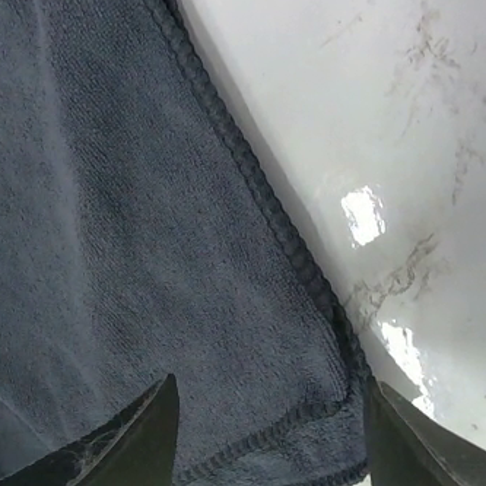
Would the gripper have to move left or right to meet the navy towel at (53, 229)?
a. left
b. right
a
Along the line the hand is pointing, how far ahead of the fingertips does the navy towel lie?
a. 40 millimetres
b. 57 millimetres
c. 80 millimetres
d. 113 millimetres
c
